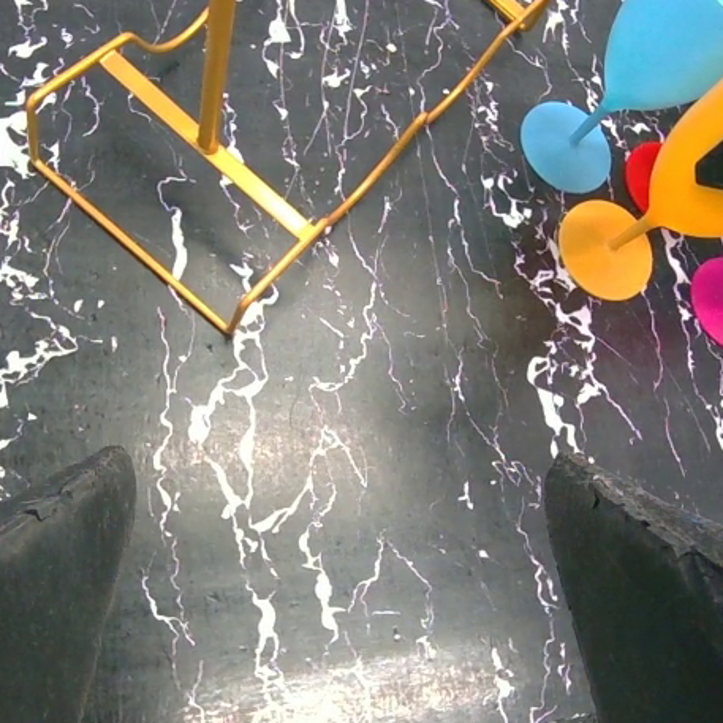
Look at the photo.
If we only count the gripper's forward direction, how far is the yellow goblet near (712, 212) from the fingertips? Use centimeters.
approximately 21.6cm
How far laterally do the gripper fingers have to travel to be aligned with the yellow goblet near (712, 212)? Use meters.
right 0.194m
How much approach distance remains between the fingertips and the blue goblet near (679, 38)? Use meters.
approximately 0.285m
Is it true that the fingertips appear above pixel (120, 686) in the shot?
yes
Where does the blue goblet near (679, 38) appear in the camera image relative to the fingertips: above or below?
above
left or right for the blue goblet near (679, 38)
right
